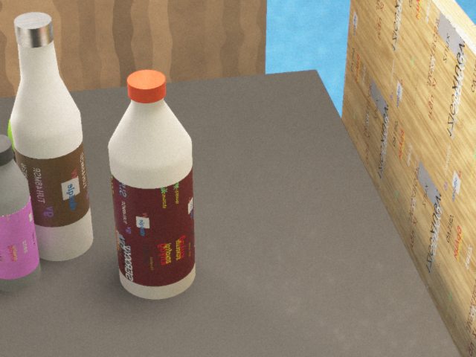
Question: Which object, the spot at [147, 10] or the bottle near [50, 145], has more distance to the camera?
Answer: The spot at [147, 10].

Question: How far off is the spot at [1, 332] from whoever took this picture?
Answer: 83.7 cm.

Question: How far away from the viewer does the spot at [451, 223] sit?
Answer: 92.0 cm.

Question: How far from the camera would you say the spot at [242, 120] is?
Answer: 110.8 cm.

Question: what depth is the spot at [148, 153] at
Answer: 78.6 cm.

